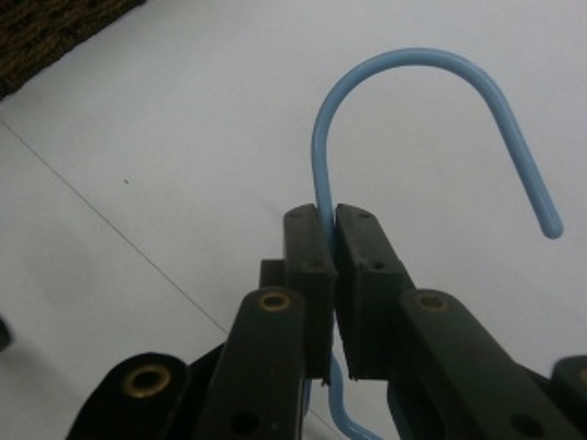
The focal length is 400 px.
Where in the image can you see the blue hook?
[474, 77]

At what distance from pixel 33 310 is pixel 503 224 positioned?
0.218m

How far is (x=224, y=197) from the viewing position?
19.8 cm

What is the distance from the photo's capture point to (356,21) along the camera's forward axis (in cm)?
24.4

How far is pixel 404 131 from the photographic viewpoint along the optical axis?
8.21 inches

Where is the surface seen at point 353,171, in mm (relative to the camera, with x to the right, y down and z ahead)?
(30, -24, 200)

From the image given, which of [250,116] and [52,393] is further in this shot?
[250,116]

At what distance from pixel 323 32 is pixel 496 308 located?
0.596 feet

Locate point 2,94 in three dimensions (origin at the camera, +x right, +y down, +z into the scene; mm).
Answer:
(-170, -74, 230)

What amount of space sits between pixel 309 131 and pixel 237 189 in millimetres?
50

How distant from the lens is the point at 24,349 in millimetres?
172

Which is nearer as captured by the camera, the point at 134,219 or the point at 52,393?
the point at 52,393

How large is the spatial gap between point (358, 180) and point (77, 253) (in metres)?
0.141

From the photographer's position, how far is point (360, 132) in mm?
210

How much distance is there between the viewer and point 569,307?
16.7 centimetres

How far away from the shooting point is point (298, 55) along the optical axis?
23.5 cm

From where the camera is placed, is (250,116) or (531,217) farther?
(250,116)

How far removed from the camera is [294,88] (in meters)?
0.225
